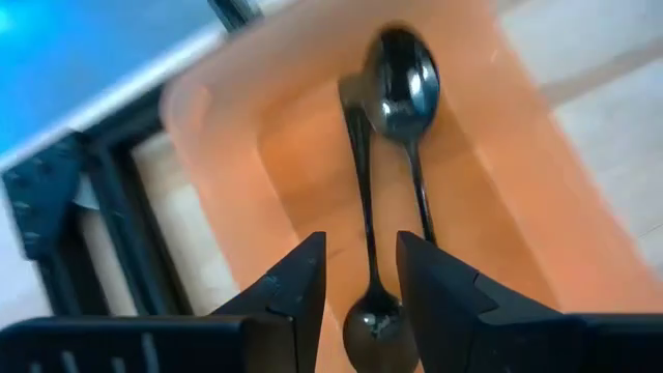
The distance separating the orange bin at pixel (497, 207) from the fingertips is 3.9 in.
